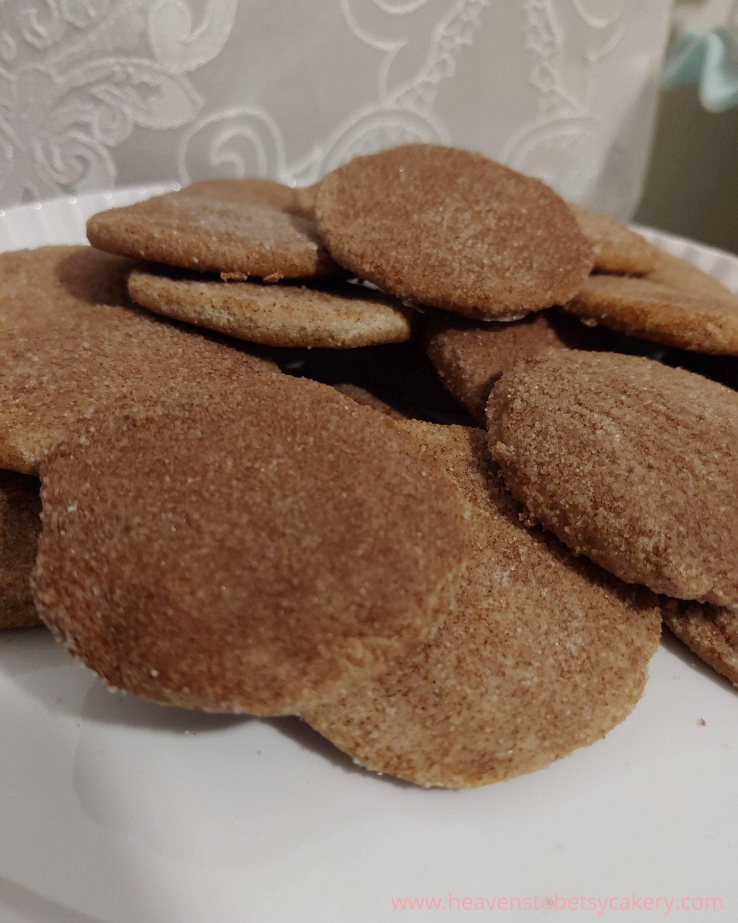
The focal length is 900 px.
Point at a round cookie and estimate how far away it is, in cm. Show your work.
Position in the image: (244, 548)
Opposite edges: (38, 559), (466, 537)
Span in the image = sqrt((466 - 38)^2 + (559 - 537)^2) = 429 px
Real span: about 7.2 cm
Distance from the camera = focal length * real span / span in the image = 900 * 7.2 / 429 = 15.1 cm
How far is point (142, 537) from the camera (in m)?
0.151
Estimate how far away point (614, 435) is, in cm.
17.9
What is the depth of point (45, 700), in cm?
16.5
